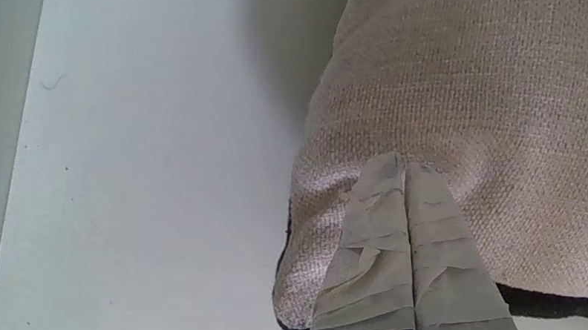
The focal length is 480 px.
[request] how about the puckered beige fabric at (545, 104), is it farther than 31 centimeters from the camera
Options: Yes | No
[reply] No
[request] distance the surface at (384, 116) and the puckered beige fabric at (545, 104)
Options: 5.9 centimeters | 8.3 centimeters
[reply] 5.9 centimeters
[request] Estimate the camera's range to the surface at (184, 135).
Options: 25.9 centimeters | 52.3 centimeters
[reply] 25.9 centimeters
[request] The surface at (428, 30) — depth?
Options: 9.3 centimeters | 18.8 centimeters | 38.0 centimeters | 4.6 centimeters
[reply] 18.8 centimeters
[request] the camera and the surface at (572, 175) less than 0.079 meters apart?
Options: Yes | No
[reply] No
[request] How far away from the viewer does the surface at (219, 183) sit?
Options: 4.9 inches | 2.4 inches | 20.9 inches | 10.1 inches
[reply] 10.1 inches
